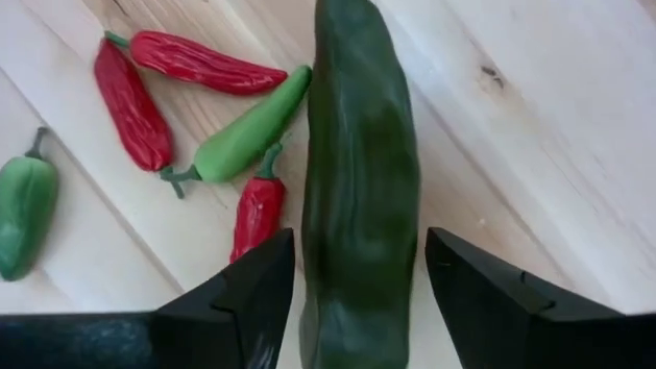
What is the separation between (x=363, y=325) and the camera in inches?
3.80

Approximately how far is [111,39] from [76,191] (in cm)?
6.3

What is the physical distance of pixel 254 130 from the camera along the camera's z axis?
12.1 cm

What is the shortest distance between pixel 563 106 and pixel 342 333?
0.11 meters

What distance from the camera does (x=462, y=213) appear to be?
127 millimetres

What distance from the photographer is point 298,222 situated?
0.430 ft

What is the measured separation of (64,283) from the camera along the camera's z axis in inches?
5.67

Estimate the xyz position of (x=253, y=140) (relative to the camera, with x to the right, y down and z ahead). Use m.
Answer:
(-0.026, -0.016, 0.121)

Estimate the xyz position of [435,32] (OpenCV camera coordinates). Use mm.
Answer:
(39, -55, 121)

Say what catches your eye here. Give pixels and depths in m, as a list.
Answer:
- dark green cucumber (359, 153): 0.095 m

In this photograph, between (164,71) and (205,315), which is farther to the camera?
(164,71)

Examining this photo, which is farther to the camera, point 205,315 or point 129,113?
point 129,113

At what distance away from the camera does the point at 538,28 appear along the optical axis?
118 millimetres

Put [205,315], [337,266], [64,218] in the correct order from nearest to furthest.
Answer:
[205,315]
[337,266]
[64,218]

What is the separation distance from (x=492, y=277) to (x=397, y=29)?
0.303 feet

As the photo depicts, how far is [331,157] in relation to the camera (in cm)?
9.8

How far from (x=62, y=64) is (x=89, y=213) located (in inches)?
2.38

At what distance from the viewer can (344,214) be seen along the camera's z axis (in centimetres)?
9.5
